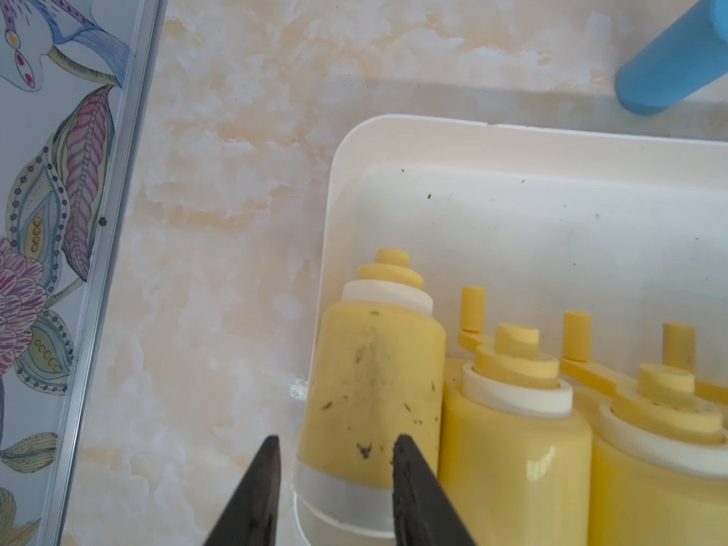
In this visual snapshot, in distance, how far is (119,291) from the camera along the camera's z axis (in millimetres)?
209

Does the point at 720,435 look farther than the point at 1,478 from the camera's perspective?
No

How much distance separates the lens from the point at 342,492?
114 millimetres

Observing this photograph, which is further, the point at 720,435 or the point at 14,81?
the point at 14,81

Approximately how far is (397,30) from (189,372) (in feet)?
0.72

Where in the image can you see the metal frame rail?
(98,285)

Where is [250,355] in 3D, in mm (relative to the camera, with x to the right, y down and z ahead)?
(-65, 43, 204)

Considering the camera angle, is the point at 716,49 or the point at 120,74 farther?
the point at 120,74

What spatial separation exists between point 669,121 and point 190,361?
0.29m

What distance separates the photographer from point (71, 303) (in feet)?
0.83

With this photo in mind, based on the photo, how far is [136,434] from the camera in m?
0.21

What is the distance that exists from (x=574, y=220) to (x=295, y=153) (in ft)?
0.50

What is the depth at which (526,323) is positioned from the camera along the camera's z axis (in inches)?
7.60

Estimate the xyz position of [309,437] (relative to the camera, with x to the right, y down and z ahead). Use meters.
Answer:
(-0.019, 0.051, 0.121)

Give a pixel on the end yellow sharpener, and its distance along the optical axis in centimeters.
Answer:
(372,374), 11.7 centimeters

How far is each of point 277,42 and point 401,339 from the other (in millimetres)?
182

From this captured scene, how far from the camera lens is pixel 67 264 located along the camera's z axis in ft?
0.80

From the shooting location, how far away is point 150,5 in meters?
0.26

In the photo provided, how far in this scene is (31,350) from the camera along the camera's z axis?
0.749ft
